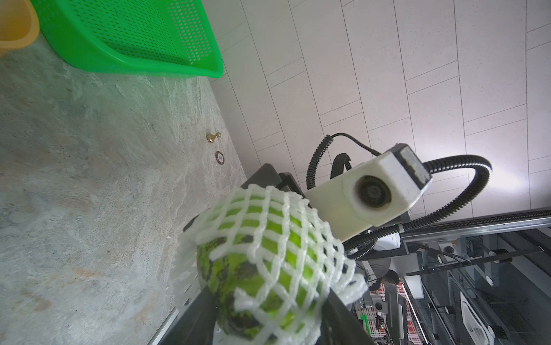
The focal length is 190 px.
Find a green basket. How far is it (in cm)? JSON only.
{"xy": [153, 37], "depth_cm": 43.2}
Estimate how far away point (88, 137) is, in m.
0.277
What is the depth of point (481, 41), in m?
0.460
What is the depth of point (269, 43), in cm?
58.6
